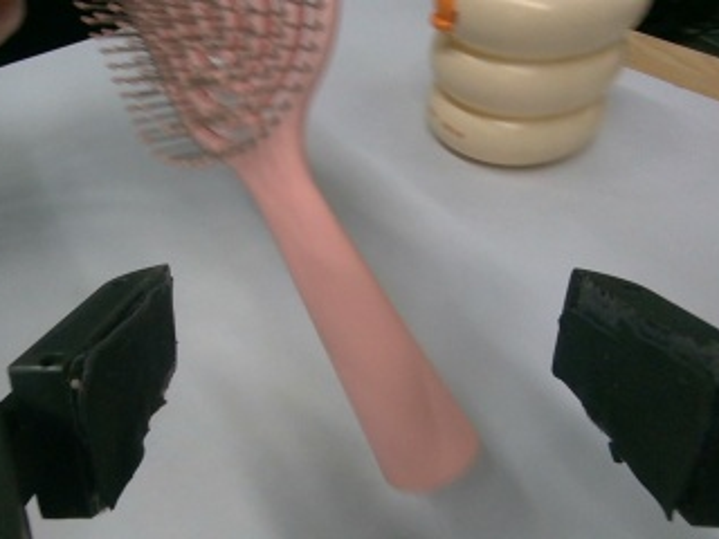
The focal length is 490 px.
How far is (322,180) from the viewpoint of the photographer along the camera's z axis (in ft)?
0.971

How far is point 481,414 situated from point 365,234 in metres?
0.111

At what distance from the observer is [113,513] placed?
0.573ft

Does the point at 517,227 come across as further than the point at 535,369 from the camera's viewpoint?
Yes

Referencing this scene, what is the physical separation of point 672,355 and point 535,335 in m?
0.152

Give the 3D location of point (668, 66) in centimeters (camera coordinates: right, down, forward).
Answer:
(23.9, -15.9, 40.1)

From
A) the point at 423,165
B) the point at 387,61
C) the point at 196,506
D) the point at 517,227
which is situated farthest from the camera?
the point at 387,61

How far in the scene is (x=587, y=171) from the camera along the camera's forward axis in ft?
0.957

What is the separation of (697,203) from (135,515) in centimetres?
30.4

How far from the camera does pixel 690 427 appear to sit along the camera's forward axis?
2.77 inches

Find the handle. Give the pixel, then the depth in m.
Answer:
(347,304), 0.143 m

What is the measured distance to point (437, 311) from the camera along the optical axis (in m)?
0.231

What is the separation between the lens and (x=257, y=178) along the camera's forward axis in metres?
0.153

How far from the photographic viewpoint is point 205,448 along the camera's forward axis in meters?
0.190

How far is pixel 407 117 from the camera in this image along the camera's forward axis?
13.23 inches

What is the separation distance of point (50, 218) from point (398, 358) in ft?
0.829

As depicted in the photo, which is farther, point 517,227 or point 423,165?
point 423,165

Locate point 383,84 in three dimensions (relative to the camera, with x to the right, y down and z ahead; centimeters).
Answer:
(1.7, -13.8, 36.7)
